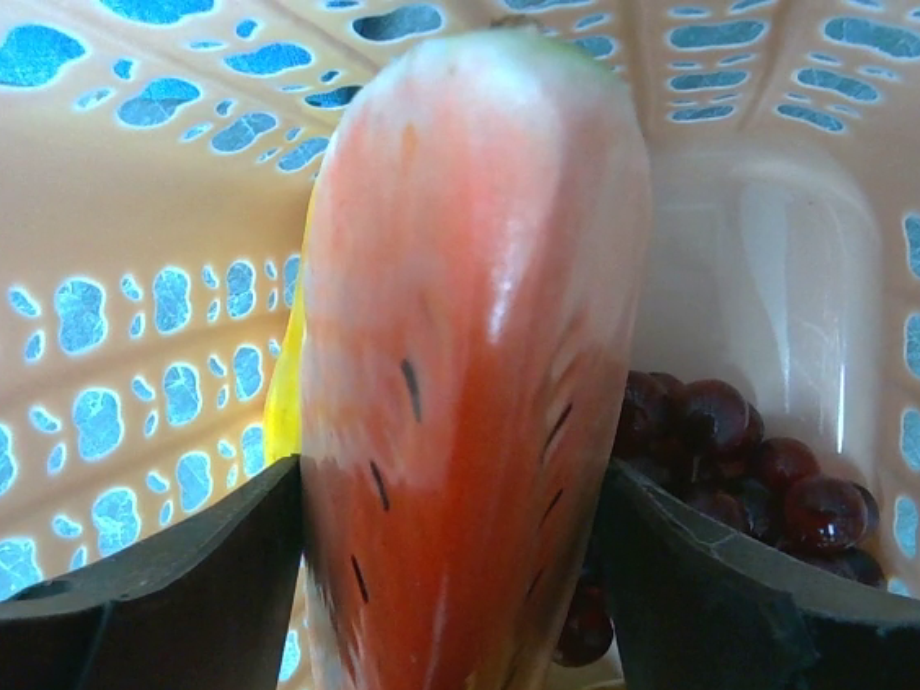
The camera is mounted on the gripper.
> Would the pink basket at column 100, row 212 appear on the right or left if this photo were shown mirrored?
Right.
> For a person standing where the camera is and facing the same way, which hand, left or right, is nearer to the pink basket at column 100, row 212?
Left.
